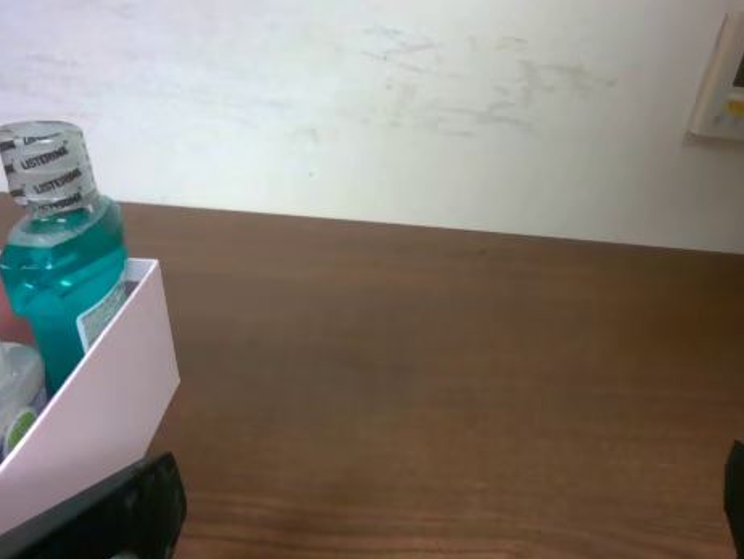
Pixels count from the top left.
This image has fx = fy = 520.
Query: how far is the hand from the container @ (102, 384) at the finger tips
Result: 21.3 cm
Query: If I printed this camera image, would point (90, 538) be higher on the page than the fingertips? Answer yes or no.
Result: No
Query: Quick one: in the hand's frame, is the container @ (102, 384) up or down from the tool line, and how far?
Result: Down: 7.0 cm
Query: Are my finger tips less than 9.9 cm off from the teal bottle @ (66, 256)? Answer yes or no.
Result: No
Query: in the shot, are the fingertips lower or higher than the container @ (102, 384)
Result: Lower
